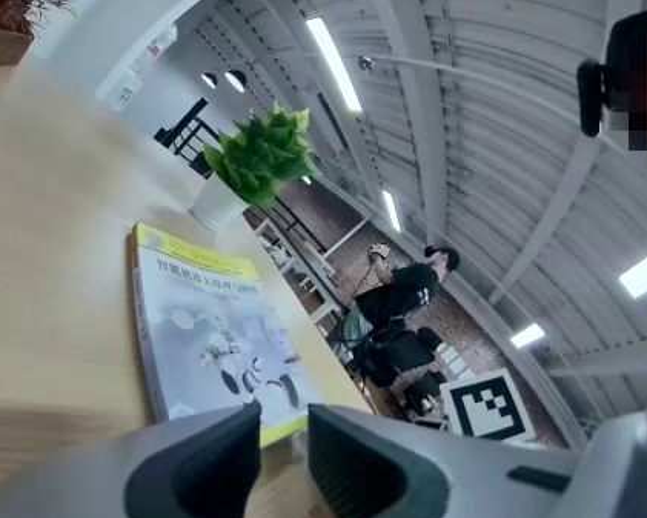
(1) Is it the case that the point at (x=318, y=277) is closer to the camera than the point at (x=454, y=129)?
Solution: Yes.
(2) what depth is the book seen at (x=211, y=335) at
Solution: The book seen at (x=211, y=335) sits 19 cm from the camera.
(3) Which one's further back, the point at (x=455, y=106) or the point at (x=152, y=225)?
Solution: Between the point at (x=455, y=106) and the point at (x=152, y=225), the one lying at greater depth is the point at (x=455, y=106).
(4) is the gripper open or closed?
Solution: it's open, at least partly
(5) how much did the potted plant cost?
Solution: i can't tell the plant's price from the photo.
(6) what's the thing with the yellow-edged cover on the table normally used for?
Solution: it's a book, so it's normally used for reading and learning.
